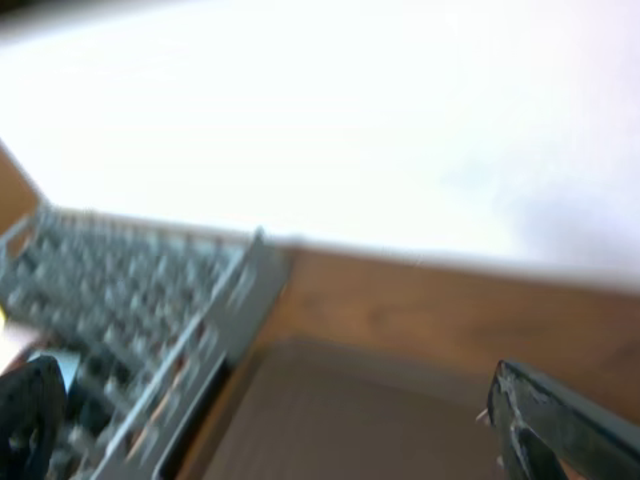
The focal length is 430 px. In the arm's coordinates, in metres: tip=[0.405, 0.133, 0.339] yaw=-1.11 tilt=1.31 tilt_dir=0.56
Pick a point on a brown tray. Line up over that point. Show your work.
Brown tray: at (342, 412)
Where the gripper would land: below the image
Gap right in the image: about -0.047 m
Gap up in the image: about 0.173 m
Image right, in the arm's axes = (cos(yaw), sin(yaw)) = (cos(-1.11), sin(-1.11)) = (0.445, -0.896)
Image up, in the arm's axes = (-sin(yaw), cos(yaw)) = (0.896, 0.445)
Move = gap right * image right + gap up * image up = -0.047 * (0.445, -0.896) + 0.173 * (0.896, 0.445) = (0.134, 0.119) m
New position = tip + move = (0.405, 0.133) + (0.134, 0.119) = (0.539, 0.252) m
Length of the move = sqrt(0.134^2 + 0.119^2) = 0.179 m
Already lined up (within 0.02 m)? 0.179 >= 0.02, so no
